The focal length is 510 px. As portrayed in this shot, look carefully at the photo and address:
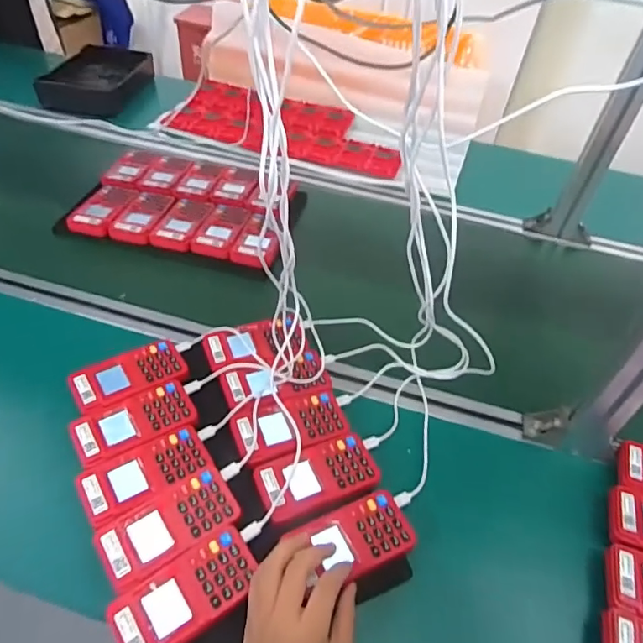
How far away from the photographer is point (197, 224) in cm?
78.5

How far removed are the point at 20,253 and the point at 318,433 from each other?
1.807 ft

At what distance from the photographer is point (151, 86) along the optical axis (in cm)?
124.2

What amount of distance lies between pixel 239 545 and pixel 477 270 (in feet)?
2.370

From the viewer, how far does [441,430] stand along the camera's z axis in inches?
34.31

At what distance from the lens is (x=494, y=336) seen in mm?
1015

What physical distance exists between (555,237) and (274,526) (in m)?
0.706

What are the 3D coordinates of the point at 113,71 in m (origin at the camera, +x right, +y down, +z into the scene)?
(-0.480, -0.577, 1.181)

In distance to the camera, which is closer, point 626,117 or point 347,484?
point 347,484

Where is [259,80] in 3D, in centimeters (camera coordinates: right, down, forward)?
(-4.1, -16.0, 33.9)

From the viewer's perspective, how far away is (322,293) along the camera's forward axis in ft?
2.817

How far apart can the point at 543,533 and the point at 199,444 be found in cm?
56.4

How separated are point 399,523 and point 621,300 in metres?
0.612

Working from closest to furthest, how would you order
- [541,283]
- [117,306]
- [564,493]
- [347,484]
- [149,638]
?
[149,638]
[347,484]
[117,306]
[564,493]
[541,283]

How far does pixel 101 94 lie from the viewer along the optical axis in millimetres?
1062

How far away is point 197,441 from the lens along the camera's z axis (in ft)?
1.735

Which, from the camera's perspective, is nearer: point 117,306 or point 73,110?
point 117,306

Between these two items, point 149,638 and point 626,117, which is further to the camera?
point 626,117

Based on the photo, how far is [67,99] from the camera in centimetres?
106.3

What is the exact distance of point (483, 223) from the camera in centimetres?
95.3

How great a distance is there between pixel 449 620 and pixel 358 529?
1.418 ft

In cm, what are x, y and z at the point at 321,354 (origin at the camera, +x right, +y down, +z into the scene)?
(-0.1, 4.0, 61.1)

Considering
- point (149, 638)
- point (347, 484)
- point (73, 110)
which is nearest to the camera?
point (149, 638)
